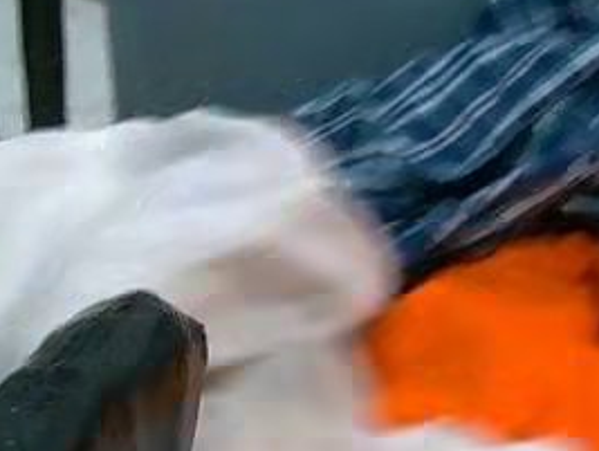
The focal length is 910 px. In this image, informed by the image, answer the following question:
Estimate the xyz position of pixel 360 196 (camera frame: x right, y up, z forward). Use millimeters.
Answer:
(16, 7, 233)

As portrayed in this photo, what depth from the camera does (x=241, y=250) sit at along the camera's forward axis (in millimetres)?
190

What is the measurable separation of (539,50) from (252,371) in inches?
5.30

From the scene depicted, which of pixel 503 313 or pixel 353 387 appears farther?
pixel 503 313

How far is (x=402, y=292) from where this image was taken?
0.719ft

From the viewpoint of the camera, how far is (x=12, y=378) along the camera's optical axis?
79 millimetres

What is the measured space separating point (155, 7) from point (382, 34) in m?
0.09

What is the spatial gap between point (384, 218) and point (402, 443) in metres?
0.07

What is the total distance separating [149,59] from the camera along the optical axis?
1.310 feet

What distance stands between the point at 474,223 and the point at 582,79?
0.05 meters

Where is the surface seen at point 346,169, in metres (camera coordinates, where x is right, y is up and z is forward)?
(0.013, 0.014, 0.242)

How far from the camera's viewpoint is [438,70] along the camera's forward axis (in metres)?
0.27

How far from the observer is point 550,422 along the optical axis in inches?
7.36

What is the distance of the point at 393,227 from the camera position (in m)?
0.23

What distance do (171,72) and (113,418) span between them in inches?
13.23

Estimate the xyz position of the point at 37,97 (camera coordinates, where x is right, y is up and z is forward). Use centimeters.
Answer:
(-23.2, 11.2, 86.8)

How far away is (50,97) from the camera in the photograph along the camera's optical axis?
0.87 m

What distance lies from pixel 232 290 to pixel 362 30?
0.20m

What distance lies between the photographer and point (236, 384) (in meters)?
0.17
